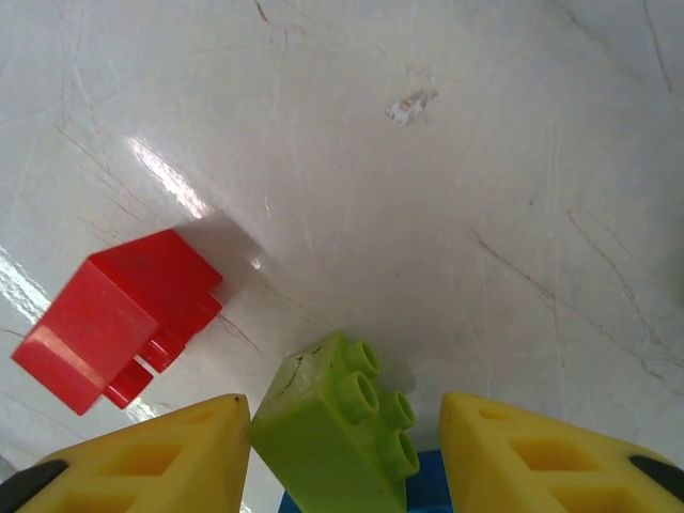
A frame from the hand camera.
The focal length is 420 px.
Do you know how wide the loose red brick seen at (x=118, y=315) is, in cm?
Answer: 2.6cm
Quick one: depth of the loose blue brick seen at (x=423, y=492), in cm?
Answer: 10.1cm
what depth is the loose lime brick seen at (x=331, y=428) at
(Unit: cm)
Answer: 7.8cm
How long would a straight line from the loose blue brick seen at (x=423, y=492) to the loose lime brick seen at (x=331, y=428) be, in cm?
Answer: 4.1cm
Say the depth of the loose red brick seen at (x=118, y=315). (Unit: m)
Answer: 0.081m
